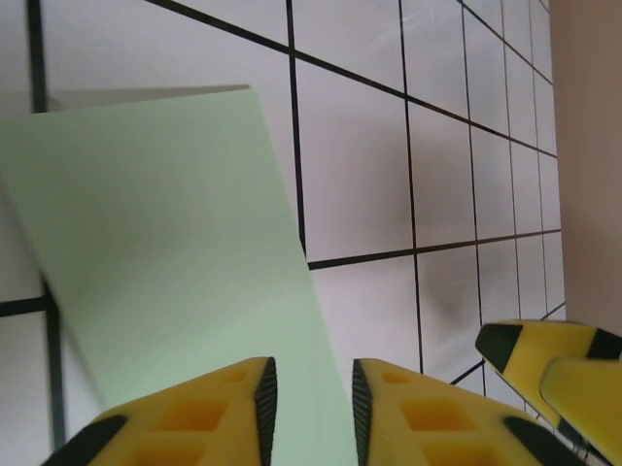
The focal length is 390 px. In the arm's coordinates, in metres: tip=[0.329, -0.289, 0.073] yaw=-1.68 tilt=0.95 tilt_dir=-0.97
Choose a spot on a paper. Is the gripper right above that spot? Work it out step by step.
Paper: at (152, 203)
Spot straight below the gripper: (187, 342)
Offset right in the picture ≈ -0.015 m
Offset up in the picture ≈ 0.048 m
Picture right, in the arm's axes = (cos(yaw), sin(yaw)) = (cos(-1.68), sin(-1.68)) = (-0.109, -0.994)
Picture up, in the arm's axes = (-sin(yaw), cos(yaw)) = (0.994, -0.109)
Move = offset right × picture right + offset up × picture up = -0.015 × (-0.109, -0.994) + 0.048 × (0.994, -0.109) = (0.049, 0.010) m
New position = tip + move = (0.329, -0.289) + (0.049, 0.010) = (0.378, -0.279) m
Distance to move = √(0.049² + 0.010²) = 0.050 m
Lined up (within 0.02 m)? 0.050 ≥ 0.02, so no
